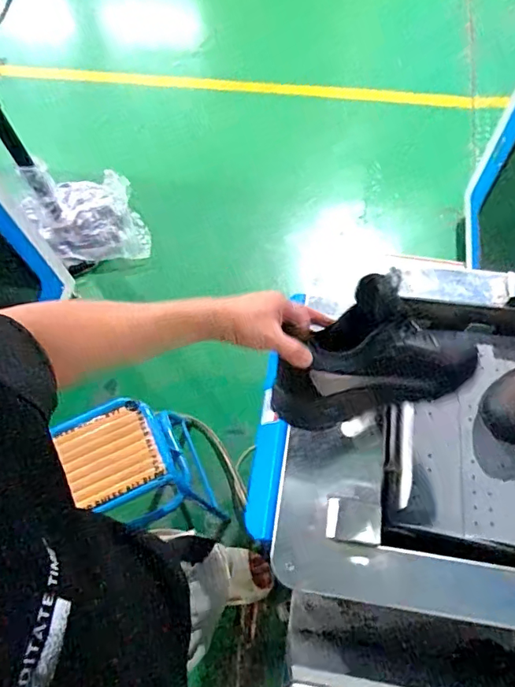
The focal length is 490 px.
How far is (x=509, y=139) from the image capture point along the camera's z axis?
145.1 cm

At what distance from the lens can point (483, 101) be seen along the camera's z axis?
2297mm

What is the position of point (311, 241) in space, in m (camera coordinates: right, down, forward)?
(0.221, -0.417, 1.990)

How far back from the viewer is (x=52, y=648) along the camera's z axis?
0.27m

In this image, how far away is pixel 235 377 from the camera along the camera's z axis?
62.20 inches

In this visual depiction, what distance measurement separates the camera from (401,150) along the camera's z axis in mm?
2081

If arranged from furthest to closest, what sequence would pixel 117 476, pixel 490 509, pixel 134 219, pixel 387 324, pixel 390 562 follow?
1. pixel 134 219
2. pixel 117 476
3. pixel 490 509
4. pixel 390 562
5. pixel 387 324

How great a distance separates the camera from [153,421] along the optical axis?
1.14 meters

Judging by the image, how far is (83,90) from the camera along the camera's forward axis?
236.4 cm

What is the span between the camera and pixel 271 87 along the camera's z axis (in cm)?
229.9

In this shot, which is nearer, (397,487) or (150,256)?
(397,487)

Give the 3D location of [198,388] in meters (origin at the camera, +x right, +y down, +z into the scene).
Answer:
(-0.194, 0.145, 1.584)

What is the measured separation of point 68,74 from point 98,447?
2.10m

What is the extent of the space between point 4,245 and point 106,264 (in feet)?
1.71

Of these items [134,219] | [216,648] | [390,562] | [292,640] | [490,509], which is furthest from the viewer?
[134,219]

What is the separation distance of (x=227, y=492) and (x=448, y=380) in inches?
45.37

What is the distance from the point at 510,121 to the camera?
1.43 m

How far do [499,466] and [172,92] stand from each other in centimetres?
224.3

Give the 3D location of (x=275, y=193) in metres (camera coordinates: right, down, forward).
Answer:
(0.077, -0.651, 2.110)

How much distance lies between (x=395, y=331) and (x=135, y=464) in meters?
0.67

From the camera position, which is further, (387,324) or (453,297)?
(453,297)

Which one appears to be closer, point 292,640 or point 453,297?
point 453,297

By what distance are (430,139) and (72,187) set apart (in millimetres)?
1510
